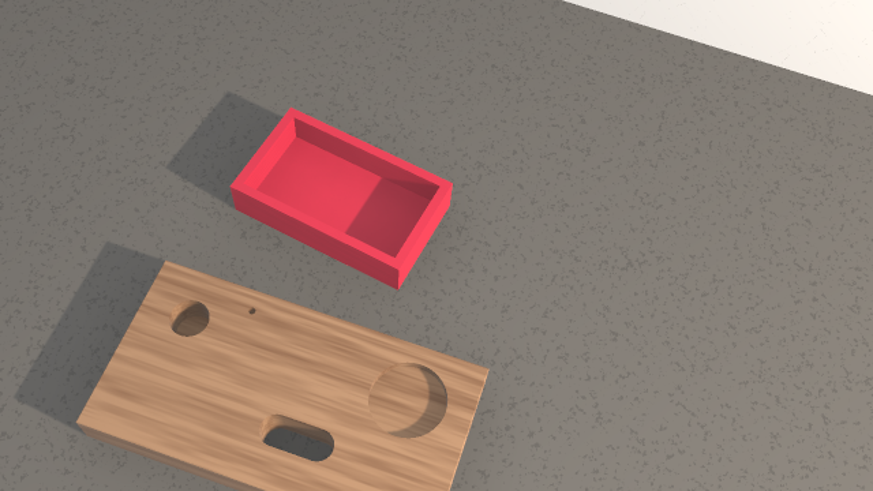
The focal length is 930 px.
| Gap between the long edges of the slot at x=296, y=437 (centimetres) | 1.8 |
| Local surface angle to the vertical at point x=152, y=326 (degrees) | 90 |
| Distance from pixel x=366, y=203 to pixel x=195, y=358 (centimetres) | 14.4 |
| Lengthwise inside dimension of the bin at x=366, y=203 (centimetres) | 10.3 |
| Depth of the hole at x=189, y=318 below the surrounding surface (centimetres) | 2.1 |
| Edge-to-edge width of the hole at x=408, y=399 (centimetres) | 4.3 |
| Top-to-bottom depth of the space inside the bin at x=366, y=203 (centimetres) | 2.1 |
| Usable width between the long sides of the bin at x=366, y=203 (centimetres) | 5.7 |
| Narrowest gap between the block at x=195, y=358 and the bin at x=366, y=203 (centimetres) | 3.9 |
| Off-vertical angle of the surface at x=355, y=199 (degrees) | 90 |
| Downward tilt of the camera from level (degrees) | 61 |
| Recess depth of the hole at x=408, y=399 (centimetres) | 0.6 |
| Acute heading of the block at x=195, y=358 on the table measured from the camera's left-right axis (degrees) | 19 |
